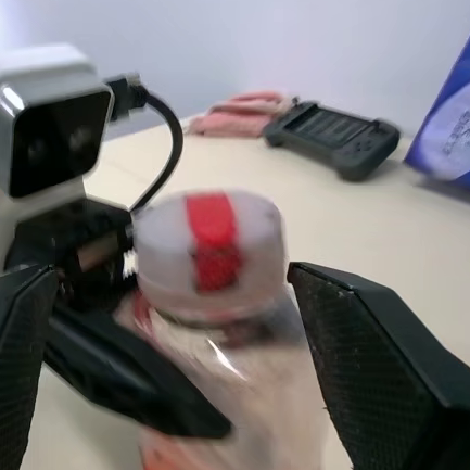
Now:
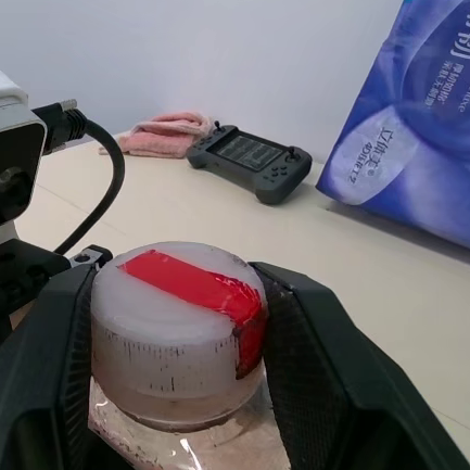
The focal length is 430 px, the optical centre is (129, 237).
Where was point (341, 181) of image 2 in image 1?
[433, 155]
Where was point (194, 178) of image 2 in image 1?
[271, 156]
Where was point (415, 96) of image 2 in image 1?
out of view
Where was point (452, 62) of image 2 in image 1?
out of view
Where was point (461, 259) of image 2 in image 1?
out of view
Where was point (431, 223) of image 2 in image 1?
out of view
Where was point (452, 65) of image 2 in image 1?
out of view
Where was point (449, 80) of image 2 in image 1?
out of view
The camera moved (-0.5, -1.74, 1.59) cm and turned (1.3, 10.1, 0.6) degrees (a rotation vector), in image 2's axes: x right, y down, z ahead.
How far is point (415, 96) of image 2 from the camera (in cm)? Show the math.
Match in image 1: out of view, so can't triangulate
Depth ≈ 45.7 cm
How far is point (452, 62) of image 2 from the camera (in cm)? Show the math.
Match in image 1: out of view, so can't triangulate
Depth ≈ 43.5 cm
